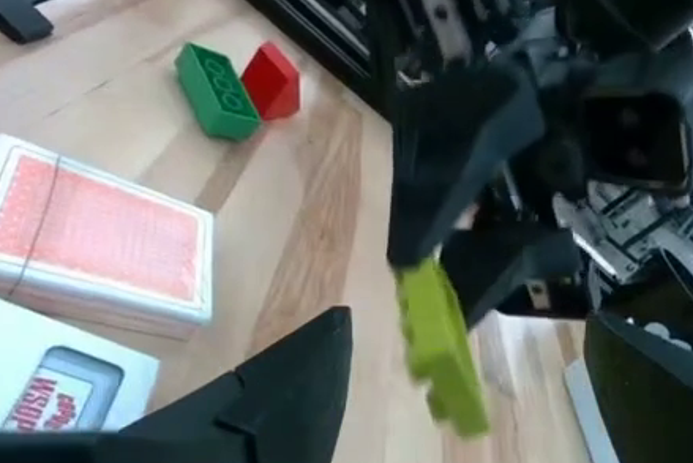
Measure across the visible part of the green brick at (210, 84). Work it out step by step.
Real size ≈ 7.0 cm
Edge pixels: (190, 43), (238, 139)
Size in pixels = √((238 − 190)² + (139 − 43)²) = 107 px
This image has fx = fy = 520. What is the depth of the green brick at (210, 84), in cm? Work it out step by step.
Distance from the camera = focal length × real size ÷ size in pixels = 520 × 7.0 ÷ 107 = 34.0 cm
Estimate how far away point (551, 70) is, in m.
0.212
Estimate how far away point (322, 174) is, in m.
0.403
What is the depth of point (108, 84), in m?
0.293
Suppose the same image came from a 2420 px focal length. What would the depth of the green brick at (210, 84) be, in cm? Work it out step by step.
Distance from the camera = focal length × real size ÷ size in pixels = 2420 × 7.0 ÷ 107 = 158.3 cm
